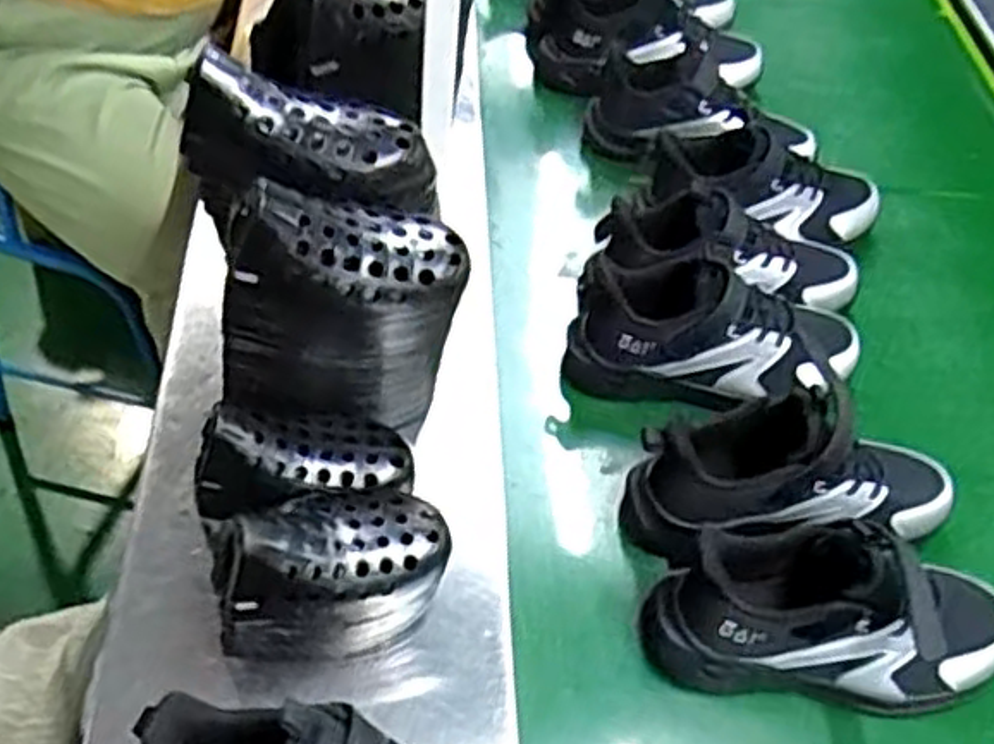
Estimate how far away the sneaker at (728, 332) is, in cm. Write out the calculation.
Edges: (570, 321), (860, 347)
Physical span across the line of sight ≈ 21.7 cm
Span in pixels = √((860 - 570)² + (347 - 321)²) = 291 px
Focal length ≈ 1040 px
Depth = focal length · physical span / span in pixels = 1040 · 21.7 / 291 = 77.6 cm
